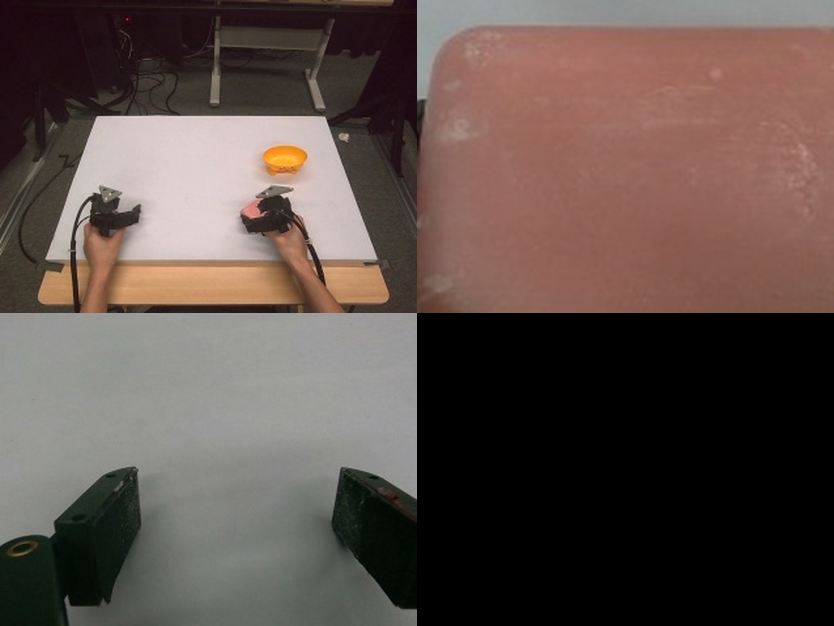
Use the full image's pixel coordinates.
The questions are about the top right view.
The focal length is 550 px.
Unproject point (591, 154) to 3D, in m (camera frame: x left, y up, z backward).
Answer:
(0.005, 0.000, -0.073)

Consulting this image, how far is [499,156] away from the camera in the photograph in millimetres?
74

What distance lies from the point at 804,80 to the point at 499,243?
46 millimetres

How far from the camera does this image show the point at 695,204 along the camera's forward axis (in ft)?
0.233

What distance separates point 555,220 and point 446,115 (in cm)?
2.2

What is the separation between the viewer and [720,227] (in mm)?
70

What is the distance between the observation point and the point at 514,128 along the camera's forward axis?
0.075 meters

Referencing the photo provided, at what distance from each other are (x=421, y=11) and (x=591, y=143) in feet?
0.217

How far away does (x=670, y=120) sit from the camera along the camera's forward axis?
74 millimetres

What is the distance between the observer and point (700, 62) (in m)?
0.077

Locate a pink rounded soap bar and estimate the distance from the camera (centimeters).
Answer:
(685,212), 7.1 centimeters

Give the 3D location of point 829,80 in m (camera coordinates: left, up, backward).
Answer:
(-0.028, 0.011, -0.076)

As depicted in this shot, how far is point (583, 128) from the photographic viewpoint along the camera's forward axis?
0.074 m

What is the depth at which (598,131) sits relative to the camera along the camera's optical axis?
74mm

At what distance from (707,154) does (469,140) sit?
0.105 ft
